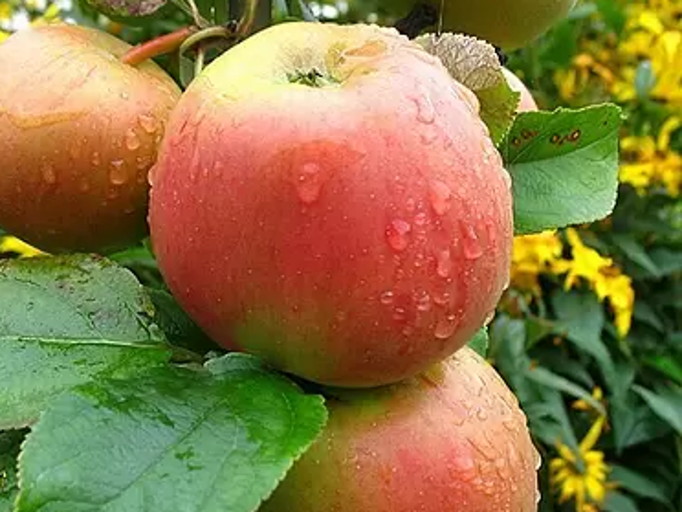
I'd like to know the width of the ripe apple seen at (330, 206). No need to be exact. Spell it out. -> Eight centimetres.
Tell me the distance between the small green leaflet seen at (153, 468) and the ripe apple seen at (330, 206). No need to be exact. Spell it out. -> Six centimetres.
